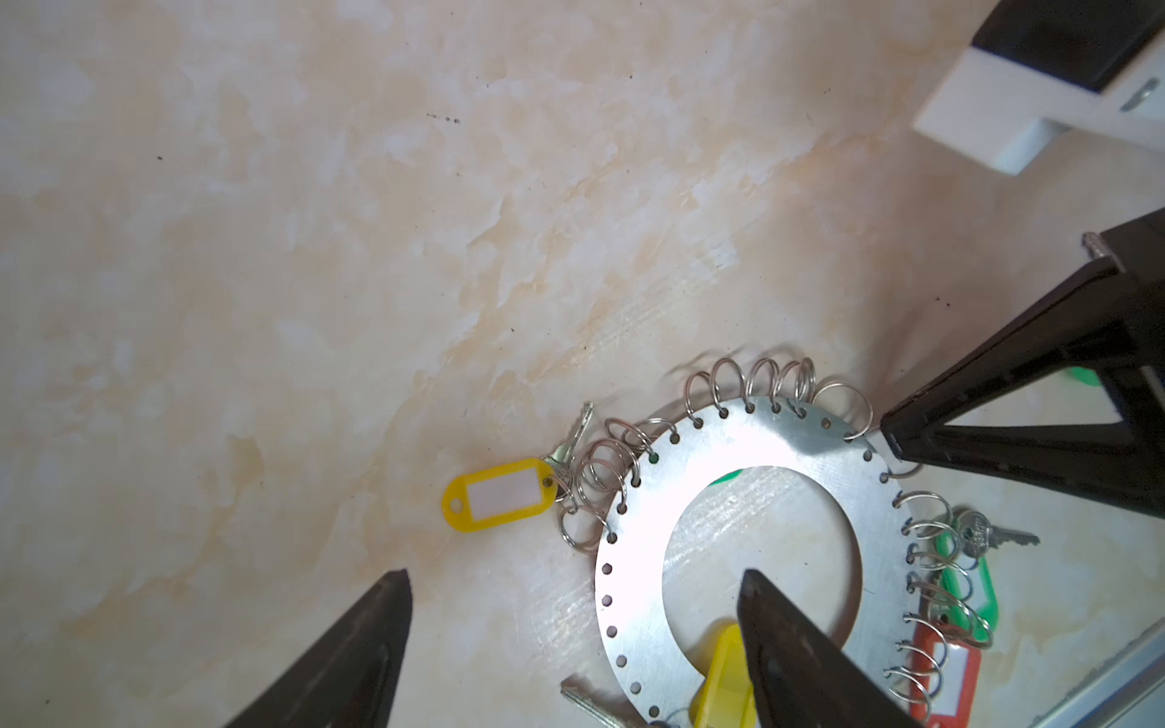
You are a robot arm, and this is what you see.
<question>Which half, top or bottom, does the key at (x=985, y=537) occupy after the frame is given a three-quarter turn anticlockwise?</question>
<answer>bottom</answer>
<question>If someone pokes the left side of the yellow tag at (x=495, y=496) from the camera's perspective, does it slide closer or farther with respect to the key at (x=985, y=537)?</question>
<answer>closer</answer>
